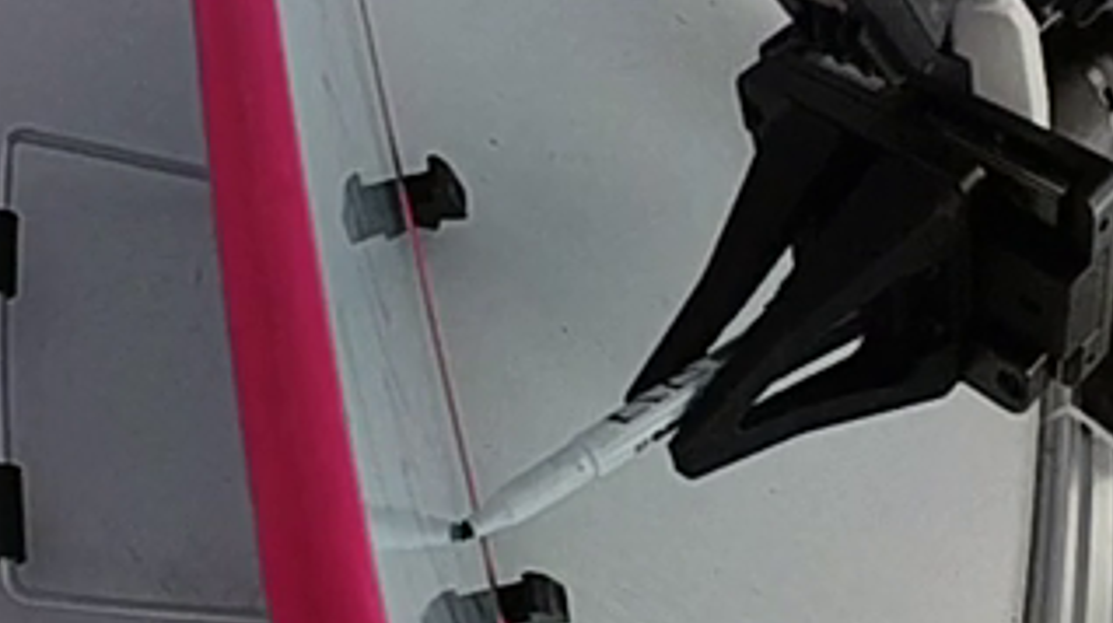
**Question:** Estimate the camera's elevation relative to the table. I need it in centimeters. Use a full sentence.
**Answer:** The camera is 32.3 centimeters above the table.

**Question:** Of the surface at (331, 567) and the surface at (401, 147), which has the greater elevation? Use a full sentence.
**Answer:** Of the surface at (331, 567) and the surface at (401, 147), the surface at (331, 567) is higher.

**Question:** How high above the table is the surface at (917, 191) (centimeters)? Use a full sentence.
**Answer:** The surface at (917, 191) is 19.7 centimeters above the table.

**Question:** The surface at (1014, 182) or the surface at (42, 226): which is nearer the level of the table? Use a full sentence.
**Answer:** The one that's lower is the surface at (42, 226).

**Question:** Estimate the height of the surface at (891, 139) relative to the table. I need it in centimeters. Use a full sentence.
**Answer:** The surface at (891, 139) is 19.4 centimeters above the table.

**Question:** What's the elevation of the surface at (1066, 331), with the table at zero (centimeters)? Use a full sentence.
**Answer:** The surface at (1066, 331) is 19.4 centimeters above the table.

